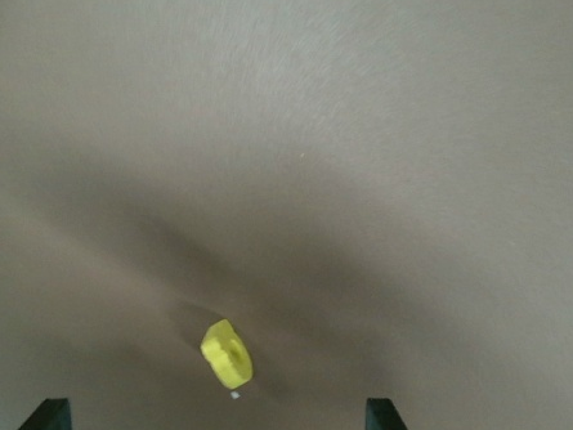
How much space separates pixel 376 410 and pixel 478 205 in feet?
0.342

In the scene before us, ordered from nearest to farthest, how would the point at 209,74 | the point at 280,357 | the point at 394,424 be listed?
the point at 394,424 < the point at 209,74 < the point at 280,357

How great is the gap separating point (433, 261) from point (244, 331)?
86 mm

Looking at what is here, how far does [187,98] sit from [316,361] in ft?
0.409

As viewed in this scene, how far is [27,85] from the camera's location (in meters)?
0.196

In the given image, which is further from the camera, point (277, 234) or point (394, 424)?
point (277, 234)

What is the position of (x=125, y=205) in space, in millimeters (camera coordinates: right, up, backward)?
(-68, 4, -205)

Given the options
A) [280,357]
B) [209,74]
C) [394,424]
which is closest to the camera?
[394,424]

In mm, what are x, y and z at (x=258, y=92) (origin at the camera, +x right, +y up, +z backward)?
(-12, 49, -199)

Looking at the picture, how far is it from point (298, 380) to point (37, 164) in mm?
146

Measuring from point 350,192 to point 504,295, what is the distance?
3.11 inches

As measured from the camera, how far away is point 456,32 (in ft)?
0.645

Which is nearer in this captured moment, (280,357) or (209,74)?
(209,74)

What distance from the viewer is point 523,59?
0.199 metres

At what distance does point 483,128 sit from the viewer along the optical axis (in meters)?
0.203

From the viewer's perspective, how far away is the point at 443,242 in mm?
211

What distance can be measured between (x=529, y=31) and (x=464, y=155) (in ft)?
0.170

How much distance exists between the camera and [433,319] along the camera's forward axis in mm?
217

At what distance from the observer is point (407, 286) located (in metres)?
0.215

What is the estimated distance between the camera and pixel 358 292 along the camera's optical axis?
214 mm

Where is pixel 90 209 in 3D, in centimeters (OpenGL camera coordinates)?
(-8.3, 0.2, -20.5)

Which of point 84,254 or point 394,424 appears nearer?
point 394,424

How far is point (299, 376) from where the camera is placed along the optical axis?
221mm
